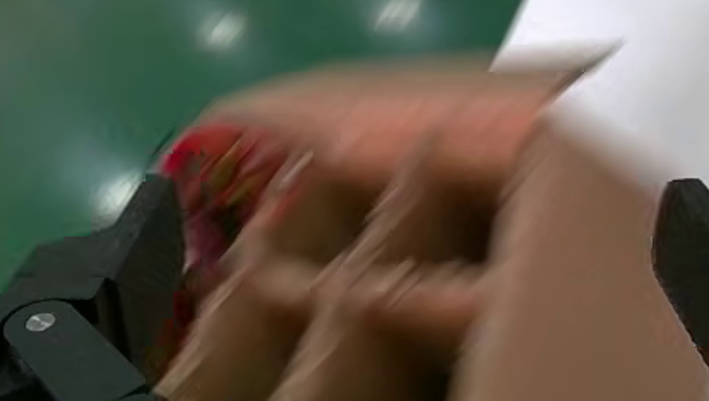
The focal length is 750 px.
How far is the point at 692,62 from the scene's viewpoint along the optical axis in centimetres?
72.6

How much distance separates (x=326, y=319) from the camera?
0.371 metres

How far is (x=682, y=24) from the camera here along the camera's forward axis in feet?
2.493

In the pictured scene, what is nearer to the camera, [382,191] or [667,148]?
[382,191]

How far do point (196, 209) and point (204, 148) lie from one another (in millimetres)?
44

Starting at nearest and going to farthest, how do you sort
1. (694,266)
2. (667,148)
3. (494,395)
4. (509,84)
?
(694,266), (494,395), (509,84), (667,148)

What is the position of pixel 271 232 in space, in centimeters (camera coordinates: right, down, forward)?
(-4.7, 1.8, 43.3)

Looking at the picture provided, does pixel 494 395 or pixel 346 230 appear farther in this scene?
pixel 346 230

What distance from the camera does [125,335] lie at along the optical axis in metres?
0.126

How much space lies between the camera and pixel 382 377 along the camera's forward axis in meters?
0.397

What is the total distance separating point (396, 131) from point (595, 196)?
0.126m

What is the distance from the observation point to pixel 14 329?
10.7cm

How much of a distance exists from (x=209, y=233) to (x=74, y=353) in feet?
1.084

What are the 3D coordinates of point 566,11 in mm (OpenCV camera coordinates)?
(248, -221, 853)

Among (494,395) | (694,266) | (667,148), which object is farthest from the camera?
(667,148)

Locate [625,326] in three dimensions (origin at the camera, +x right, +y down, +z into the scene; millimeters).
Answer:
(122, 56, 333)

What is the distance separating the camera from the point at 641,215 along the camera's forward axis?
36.5 cm

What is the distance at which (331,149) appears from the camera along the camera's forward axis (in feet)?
1.503

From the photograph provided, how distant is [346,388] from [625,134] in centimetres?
45.3

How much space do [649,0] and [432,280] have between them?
23.32 inches

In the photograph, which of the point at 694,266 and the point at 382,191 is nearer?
the point at 694,266

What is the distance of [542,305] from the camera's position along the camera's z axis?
0.318 metres
